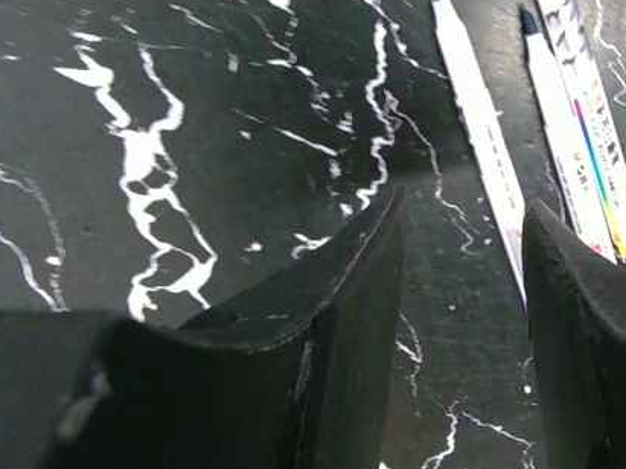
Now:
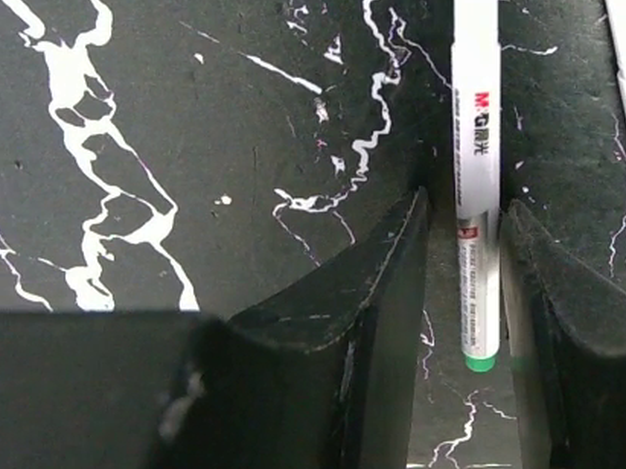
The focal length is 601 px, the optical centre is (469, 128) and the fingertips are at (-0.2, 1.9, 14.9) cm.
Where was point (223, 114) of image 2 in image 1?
[260, 177]
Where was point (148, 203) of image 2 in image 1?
[192, 255]
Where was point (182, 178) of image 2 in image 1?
[222, 232]
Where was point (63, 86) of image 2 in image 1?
[135, 163]
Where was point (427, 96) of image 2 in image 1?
[413, 153]
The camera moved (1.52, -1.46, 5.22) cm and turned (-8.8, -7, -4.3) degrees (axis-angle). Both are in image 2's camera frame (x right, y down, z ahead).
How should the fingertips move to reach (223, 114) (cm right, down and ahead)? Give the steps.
Match in image 1: (260, 177)
Lens distortion: small
With the camera's turn undone = (260, 177) rotated by (8.8, 7, 4.3) degrees = (340, 72)
Parallax in x = 340 - 223 = 117 px
Pixels from centre = 340 - 469 = -129 px
Depth = (focal length · move right - pixels from centre · move ahead) / parallax = (601 · 1.52 - (-129) · 5.22) / 117 = (913.52 - (-673.38)) / 117 = 1586.9 / 117 = 13.6 cm
Right of the camera = (x - centre x) · depth / focal length = (223 - 469) · 13.6 / 601 = -5.6 cm
Down from the camera = (y - centre y) · depth / focal length = (114 - 128) · 13.6 / 601 = -0.3 cm
From the fingertips = (right, down, depth) - fingertips = (-5.6, -0.3, 13.6) - (-0.2, 1.9, 14.9) = (-5.4, -2.2, -1.3) cm
Would the fingertips close on that exact spot? no
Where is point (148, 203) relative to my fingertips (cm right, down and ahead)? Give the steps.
Match in image 1: (192, 255)
Lens distortion: small
With the camera's turn undone = (192, 255) rotated by (8.8, 7, 4.3) degrees = (276, 140)
Parallax in x = 276 - 148 = 128 px
Pixels from centre = 276 - 469 = -193 px
Depth = (focal length · move right - pixels from centre · move ahead) / parallax = (601 · 1.52 - (-193) · 5.22) / 128 = (913.52 - (-1007.46)) / 128 = 1920.98 / 128 = 15.0 cm
Right of the camera = (x - centre x) · depth / focal length = (148 - 469) · 15.0 / 601 = -8.0 cm
Down from the camera = (y - centre y) · depth / focal length = (203 - 128) · 15.0 / 601 = 1.9 cm
From the fingertips = (right, down, depth) - fingertips = (-8.0, 1.9, 15.0) - (-0.2, 1.9, 14.9) = (-7.8, 0.0, 0.1) cm
Would the fingertips close on that exact spot? no
